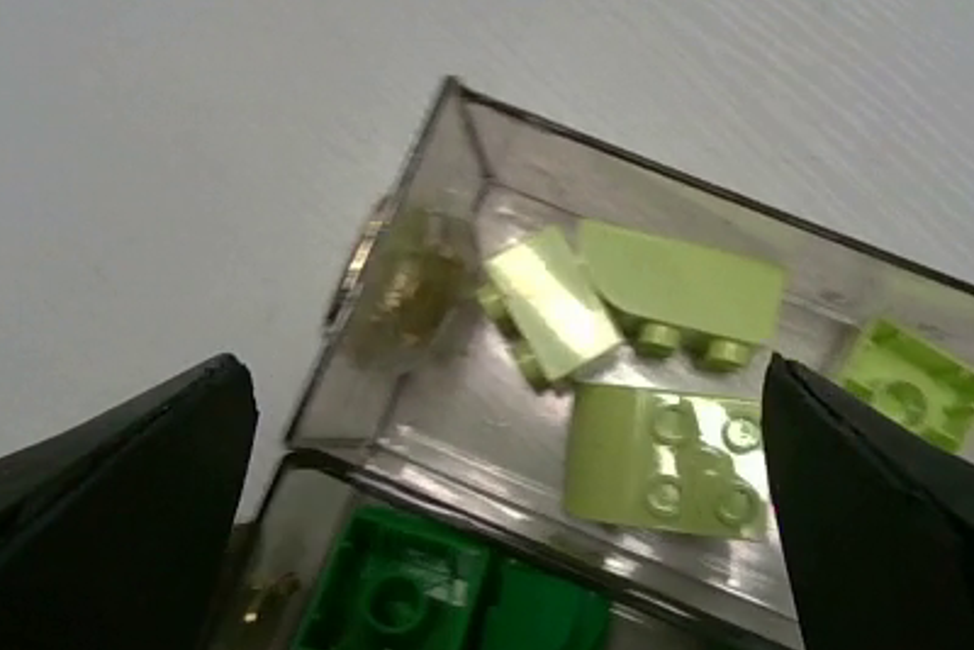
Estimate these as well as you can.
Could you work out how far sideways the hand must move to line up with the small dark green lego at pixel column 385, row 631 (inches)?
left by 1.0

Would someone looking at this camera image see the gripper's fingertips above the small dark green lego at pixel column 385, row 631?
yes

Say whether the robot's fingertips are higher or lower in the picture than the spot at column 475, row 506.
higher

